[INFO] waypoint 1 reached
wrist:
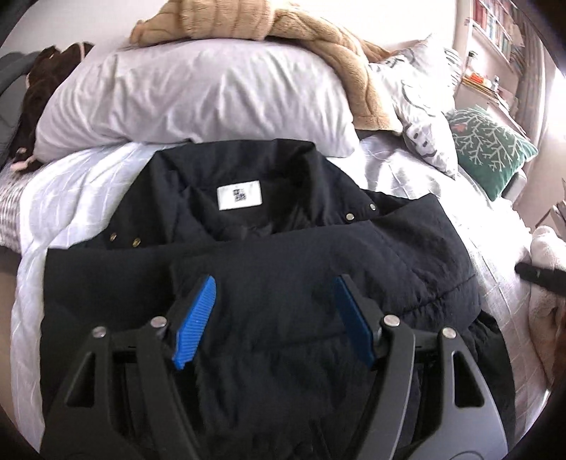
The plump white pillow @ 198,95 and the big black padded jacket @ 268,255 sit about 29.1 centimeters from each other.
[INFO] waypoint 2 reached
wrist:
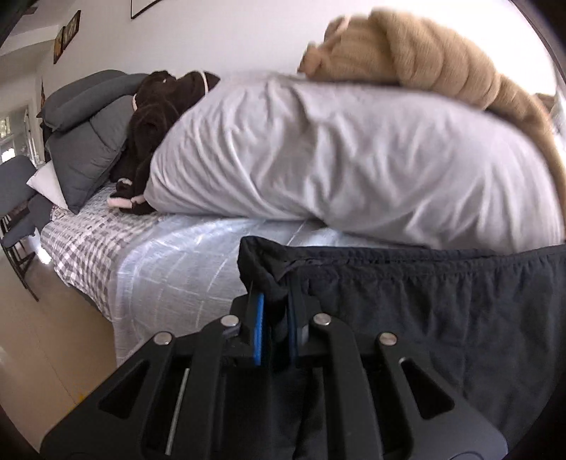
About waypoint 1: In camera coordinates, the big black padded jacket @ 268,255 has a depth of 21.0 centimeters.
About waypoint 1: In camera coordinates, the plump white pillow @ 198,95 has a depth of 30.2 centimeters.
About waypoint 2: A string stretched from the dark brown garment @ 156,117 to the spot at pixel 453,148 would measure 76.8 centimeters.
